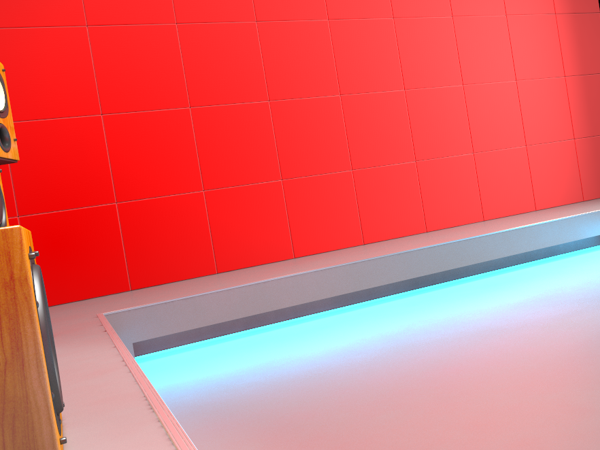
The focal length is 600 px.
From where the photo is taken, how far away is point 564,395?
59.3 inches

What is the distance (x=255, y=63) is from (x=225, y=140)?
0.53 m

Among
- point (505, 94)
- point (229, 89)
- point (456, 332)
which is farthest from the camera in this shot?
point (505, 94)

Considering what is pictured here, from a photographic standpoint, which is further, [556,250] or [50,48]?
[556,250]

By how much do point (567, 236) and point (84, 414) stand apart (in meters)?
3.18

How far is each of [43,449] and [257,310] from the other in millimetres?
2040

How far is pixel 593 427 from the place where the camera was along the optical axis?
1.30 m

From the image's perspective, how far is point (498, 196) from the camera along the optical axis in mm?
4409

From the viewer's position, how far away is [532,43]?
4.58m

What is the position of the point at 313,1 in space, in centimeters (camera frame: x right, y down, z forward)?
(9, -145, 390)

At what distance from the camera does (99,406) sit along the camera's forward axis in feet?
3.91

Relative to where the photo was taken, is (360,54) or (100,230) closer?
(100,230)

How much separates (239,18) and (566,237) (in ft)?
7.87

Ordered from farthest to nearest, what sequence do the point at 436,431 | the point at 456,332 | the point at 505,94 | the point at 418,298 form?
the point at 505,94, the point at 418,298, the point at 456,332, the point at 436,431

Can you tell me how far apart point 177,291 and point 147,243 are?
57 cm

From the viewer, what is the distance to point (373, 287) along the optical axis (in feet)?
10.2

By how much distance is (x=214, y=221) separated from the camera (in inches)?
142

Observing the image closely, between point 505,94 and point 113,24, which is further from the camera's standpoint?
point 505,94

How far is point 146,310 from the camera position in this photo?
8.77ft

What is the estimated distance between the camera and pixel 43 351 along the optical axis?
872mm

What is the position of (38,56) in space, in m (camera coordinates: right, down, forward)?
(-1.41, -0.91, 3.28)

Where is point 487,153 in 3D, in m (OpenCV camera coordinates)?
(1.38, -0.53, 4.38)

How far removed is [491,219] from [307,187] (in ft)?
4.81
